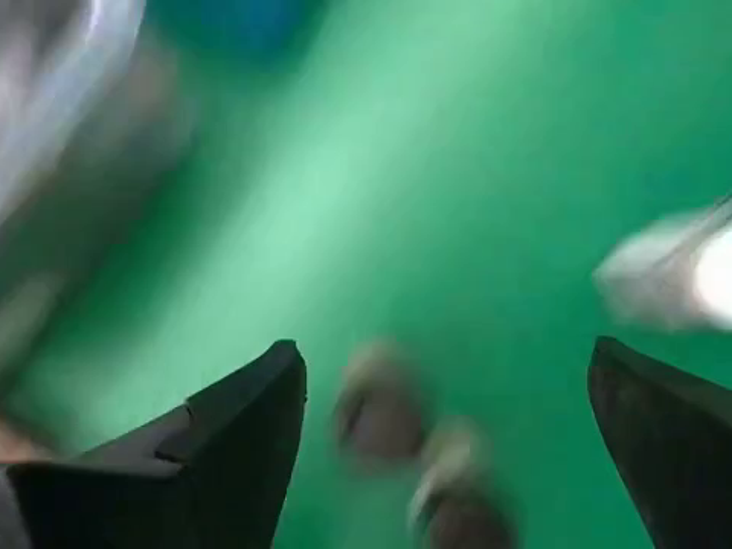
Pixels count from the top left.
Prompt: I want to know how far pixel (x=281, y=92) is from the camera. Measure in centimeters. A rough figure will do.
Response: Roughly 32 cm.

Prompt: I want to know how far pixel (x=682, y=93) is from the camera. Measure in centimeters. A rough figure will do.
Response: Roughly 33 cm.

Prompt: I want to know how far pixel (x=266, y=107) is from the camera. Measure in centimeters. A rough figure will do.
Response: Roughly 32 cm.

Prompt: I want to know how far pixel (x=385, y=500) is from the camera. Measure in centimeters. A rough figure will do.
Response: Roughly 32 cm.

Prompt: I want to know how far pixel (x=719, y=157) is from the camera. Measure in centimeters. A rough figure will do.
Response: Roughly 33 cm.

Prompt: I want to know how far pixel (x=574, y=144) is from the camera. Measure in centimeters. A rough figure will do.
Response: Roughly 33 cm.

